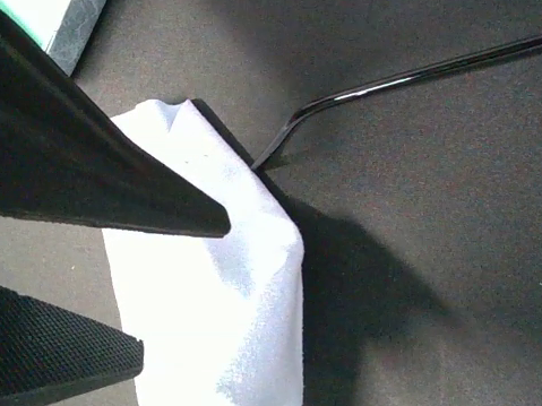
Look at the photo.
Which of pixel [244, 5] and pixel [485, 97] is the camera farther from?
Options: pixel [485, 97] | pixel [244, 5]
pixel [244, 5]

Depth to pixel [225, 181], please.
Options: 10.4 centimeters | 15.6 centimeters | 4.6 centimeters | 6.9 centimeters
15.6 centimeters

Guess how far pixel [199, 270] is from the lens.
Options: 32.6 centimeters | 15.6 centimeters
15.6 centimeters

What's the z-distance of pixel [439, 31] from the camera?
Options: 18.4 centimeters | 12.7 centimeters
12.7 centimeters

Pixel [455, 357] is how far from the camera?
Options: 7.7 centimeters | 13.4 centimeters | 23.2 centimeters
13.4 centimeters

